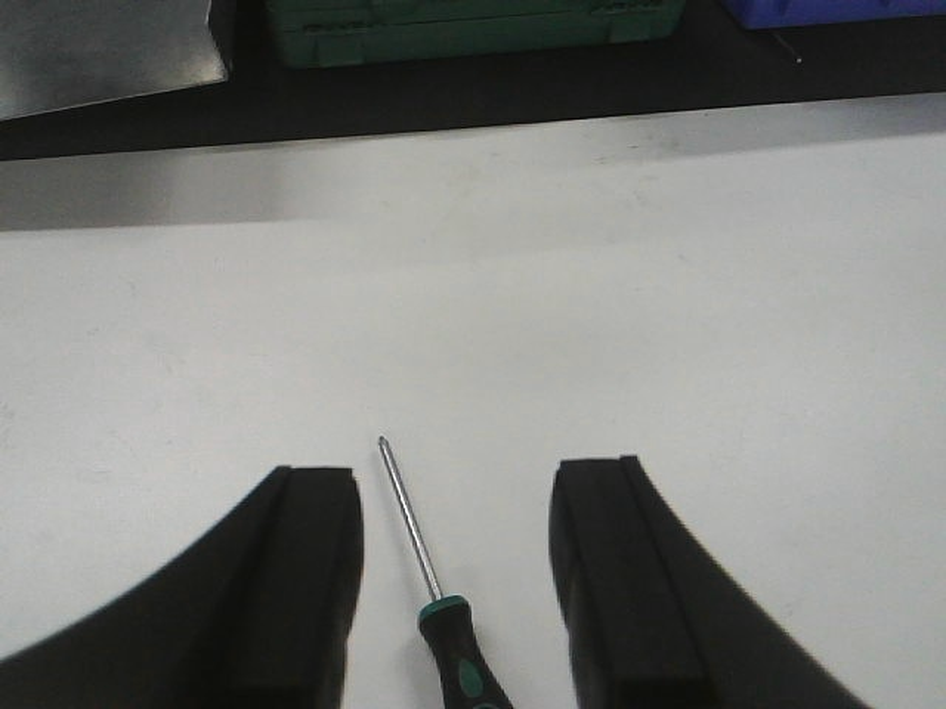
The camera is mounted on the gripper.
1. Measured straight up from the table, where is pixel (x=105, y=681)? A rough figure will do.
30 cm.
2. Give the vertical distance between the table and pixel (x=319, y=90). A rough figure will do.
3 cm.
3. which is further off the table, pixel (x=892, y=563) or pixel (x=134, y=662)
Pixel (x=134, y=662).
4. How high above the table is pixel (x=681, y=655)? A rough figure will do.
29 cm.
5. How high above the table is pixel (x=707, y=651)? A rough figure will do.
29 cm.
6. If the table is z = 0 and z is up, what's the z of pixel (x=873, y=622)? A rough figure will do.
0 cm.
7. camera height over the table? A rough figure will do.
36 cm.
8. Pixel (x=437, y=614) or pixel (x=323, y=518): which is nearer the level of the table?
Pixel (x=437, y=614).
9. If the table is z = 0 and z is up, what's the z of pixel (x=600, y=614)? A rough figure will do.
28 cm.
